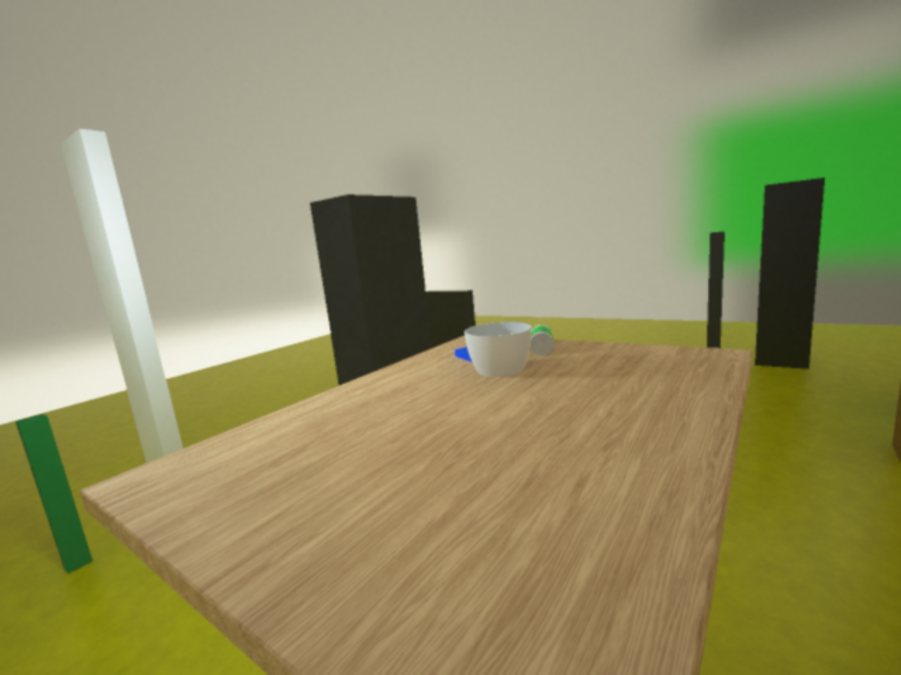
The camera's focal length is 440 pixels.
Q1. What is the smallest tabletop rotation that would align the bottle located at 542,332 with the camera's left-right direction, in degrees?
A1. 79

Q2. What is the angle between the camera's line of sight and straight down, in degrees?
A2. 78

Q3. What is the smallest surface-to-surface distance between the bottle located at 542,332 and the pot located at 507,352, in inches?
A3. 1.9

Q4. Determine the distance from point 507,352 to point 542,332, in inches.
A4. 6.7

